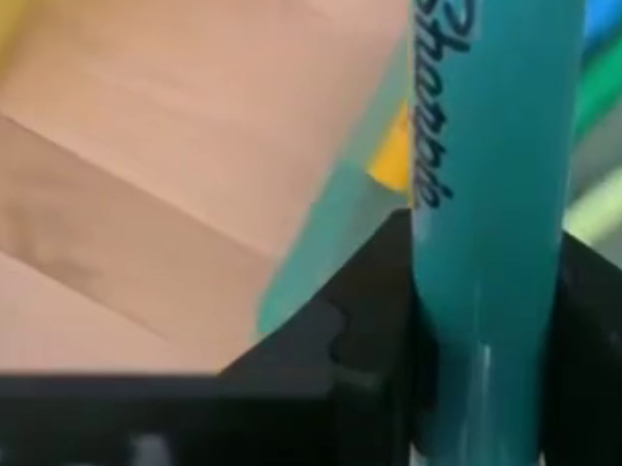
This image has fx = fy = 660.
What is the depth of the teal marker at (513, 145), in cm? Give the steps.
Actual size ≈ 1.7 cm
Opposite edges: (414, 144), (570, 146)
Apparent size = sqrt((570 - 414)^2 + (146 - 144)^2) = 156 px
Distance = focal length * actual size / apparent size = 660 * 1.7 / 156 = 7.2 cm
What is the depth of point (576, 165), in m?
0.240
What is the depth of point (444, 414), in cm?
7.9
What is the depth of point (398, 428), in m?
0.073
